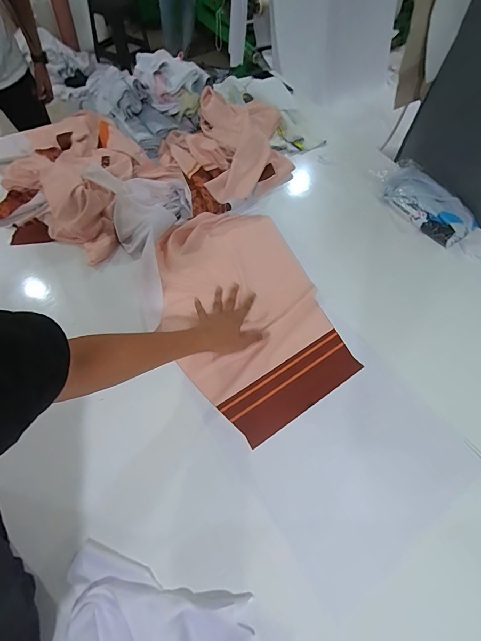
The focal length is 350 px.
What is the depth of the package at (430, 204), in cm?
93.6
